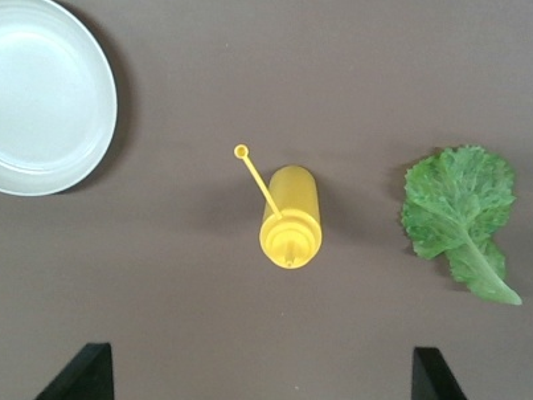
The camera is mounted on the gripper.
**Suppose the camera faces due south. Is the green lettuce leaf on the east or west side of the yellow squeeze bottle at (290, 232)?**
West.

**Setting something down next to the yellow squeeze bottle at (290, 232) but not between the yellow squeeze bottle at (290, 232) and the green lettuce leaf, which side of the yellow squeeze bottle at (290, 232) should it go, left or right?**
Left.

